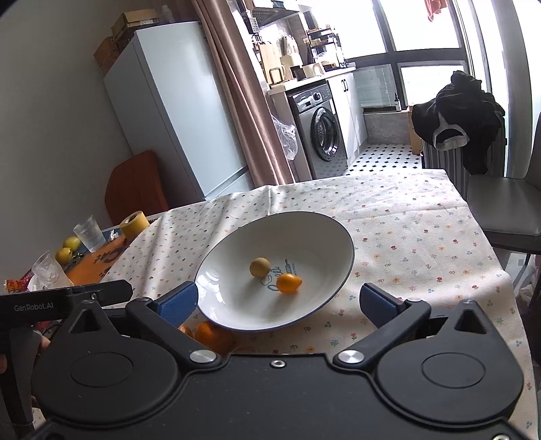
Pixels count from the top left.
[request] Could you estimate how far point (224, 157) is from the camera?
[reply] about 122 centimeters
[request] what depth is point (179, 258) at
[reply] about 45 centimeters
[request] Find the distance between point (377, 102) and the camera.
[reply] about 248 centimeters
